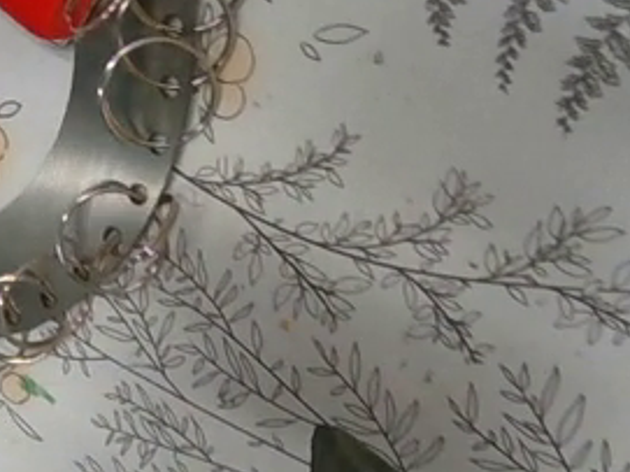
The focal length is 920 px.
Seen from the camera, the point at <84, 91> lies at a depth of 0.190 m.
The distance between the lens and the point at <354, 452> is 0.128 m.
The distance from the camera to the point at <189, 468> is 0.198 m.
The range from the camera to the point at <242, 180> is 0.183 m.
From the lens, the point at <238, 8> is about 0.178 m away.
